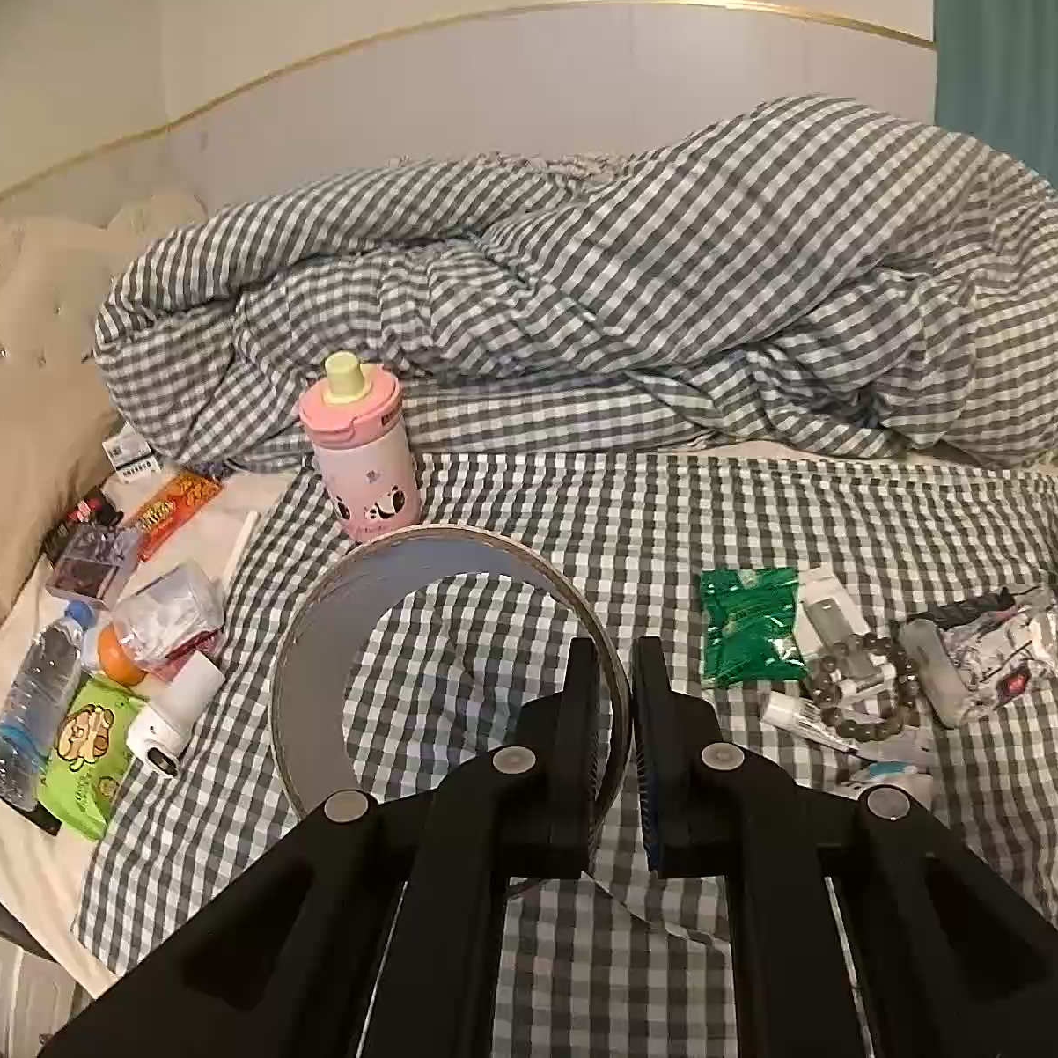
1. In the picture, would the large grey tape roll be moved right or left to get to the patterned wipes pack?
right
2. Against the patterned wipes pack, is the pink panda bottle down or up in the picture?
up
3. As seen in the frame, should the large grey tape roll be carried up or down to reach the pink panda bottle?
up
